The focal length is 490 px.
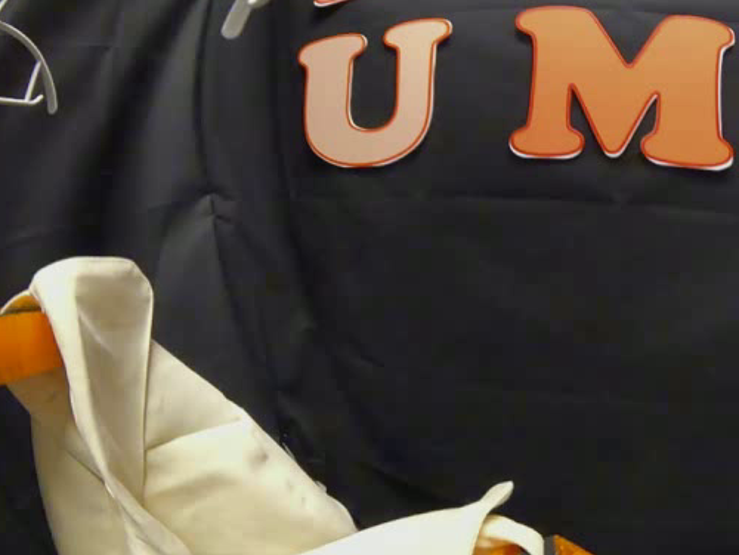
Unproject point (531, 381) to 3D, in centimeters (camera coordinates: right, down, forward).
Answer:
(28.6, 21.2, 79.1)

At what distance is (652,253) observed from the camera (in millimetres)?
675

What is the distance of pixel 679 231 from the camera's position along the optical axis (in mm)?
650

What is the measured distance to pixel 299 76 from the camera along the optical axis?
3.199 feet

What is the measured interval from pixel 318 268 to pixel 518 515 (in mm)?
716

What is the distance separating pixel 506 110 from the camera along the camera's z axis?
775mm

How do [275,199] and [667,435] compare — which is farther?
[275,199]

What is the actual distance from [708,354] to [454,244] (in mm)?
507

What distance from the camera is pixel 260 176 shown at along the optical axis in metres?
1.014

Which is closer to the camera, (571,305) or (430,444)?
(571,305)

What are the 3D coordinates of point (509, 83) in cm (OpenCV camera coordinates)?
(22.4, -40.4, 76.7)

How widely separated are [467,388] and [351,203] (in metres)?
0.469

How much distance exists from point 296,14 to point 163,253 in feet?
2.200

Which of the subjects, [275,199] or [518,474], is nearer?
[518,474]

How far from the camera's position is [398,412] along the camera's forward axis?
0.937 meters

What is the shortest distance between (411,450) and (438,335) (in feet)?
0.978

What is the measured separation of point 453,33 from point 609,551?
4.084 ft

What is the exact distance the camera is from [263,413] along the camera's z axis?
1.013 metres

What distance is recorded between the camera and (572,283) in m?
0.743

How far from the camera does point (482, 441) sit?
33.40 inches

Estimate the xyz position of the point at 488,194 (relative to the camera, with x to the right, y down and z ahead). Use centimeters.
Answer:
(20.3, -16.8, 80.4)
